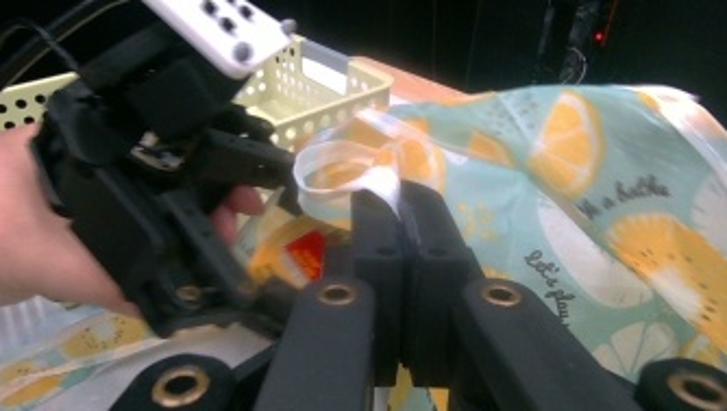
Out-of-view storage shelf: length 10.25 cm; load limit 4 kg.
Need to know the nearer one: the point near 590,196 or the spot at pixel 249,133.
the point near 590,196
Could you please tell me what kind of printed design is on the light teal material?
Citrus and other fruit slices with lettering
How far is the spot at pixel 456,270 from me, looking through this camera?
about 7.9 cm
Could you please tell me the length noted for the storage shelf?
The storage shelf's noted length is 10.25 cm.
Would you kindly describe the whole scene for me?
Black gripper jaws in the foreground are closed near a translucent whitish loop, with fruit-printed material spread out behind them. On the left, a hand is beside another black mechanical device with a white part on top. A pale yellow perforated basket sits in the background, and the area beyond it is dark.
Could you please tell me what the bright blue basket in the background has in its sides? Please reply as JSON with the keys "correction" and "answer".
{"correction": "The basket is pale yellow, not bright blue.", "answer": "Its sides have rows of holes."}
How far from the camera would you say the spot at pixel 173,268 is?
about 15.4 cm
Is the spot at pixel 90,346 less than 50 cm away from where the picture was taken? Answer yes or no.
yes
